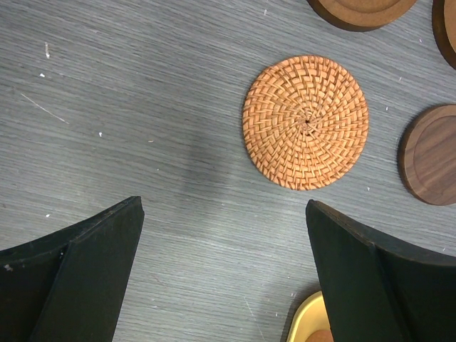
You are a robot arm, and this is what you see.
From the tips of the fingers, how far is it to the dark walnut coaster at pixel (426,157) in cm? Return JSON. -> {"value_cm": 20.0}
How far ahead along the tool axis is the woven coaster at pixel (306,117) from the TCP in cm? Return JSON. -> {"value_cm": 9.3}
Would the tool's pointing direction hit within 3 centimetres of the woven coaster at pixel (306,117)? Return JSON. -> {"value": false}
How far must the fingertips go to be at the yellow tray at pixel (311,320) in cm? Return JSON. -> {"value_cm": 16.2}
